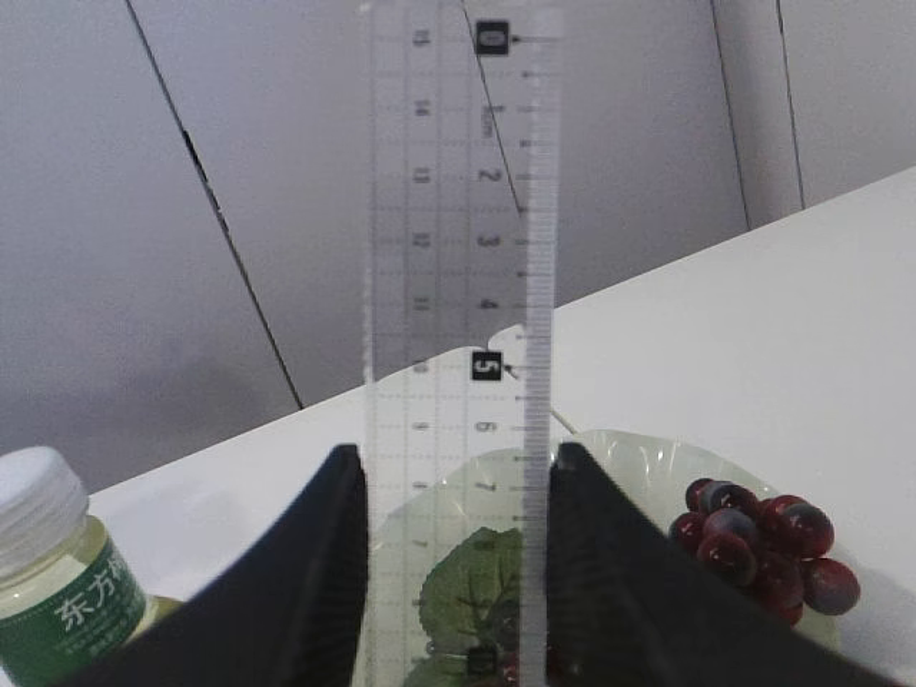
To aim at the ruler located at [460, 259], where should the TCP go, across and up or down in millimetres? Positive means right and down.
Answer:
1, -33
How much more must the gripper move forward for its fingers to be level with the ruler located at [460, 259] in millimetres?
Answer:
11
